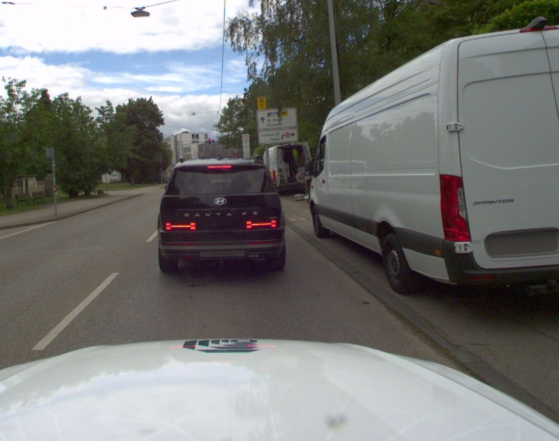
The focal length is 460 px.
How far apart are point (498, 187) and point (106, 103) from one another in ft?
108

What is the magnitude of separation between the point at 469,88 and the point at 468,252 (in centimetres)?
142

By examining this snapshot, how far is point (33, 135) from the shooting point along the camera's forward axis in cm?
2103

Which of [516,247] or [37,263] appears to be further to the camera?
[37,263]

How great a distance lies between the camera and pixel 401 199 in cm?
514

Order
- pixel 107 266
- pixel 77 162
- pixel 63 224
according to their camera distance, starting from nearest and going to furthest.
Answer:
pixel 107 266, pixel 63 224, pixel 77 162

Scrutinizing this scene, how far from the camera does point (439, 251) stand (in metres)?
4.47

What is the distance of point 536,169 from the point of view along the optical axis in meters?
4.22

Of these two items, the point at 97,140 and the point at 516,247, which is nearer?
the point at 516,247

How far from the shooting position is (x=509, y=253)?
4.26 meters

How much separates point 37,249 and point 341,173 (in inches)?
263

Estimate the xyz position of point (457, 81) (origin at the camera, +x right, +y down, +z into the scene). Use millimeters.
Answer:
(1551, -1234, 4202)

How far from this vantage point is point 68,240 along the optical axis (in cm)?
1056

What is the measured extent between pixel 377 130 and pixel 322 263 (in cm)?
245

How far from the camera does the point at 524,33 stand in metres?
4.22

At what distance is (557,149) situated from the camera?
13.9 feet

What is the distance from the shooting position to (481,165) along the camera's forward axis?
4203 mm

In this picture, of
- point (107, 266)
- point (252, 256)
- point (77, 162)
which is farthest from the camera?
point (77, 162)

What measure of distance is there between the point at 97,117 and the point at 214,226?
3089cm

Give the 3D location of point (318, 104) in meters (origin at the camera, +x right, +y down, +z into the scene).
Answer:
(1.69, -5.30, 20.85)

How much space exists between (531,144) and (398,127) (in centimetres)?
133

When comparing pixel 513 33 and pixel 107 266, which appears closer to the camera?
pixel 513 33

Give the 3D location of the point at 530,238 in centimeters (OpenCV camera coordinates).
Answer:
(208, 12, 426)
